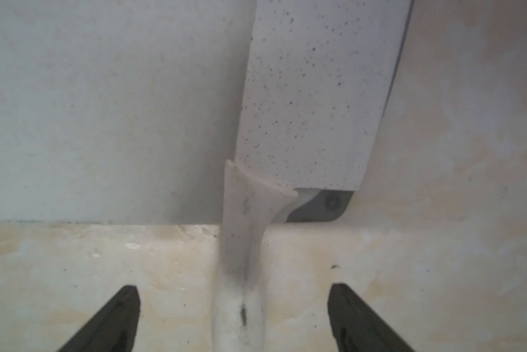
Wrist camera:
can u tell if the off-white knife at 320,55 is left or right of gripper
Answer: right
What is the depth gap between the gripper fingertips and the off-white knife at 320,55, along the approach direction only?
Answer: 4cm
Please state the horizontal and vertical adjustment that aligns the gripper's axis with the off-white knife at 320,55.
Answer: right: 3cm, up: 8cm
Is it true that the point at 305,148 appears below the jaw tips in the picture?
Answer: no
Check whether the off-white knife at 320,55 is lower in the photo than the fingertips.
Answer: no
